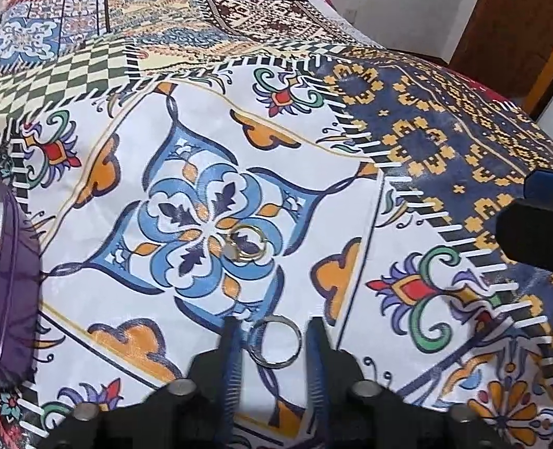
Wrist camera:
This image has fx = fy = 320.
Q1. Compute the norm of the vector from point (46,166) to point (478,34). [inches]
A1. 86.2 inches

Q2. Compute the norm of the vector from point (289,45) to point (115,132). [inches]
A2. 11.0 inches

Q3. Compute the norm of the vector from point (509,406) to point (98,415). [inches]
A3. 5.1 inches

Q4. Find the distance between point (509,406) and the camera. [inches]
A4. 3.1 inches

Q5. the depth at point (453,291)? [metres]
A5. 0.113 metres

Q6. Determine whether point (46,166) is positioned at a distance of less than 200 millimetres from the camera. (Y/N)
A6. Y

